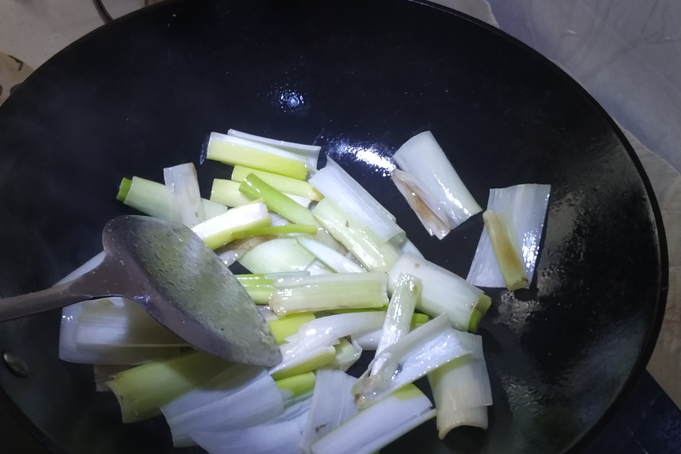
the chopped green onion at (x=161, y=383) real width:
0.7 inches
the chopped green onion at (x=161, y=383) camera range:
14.4 inches
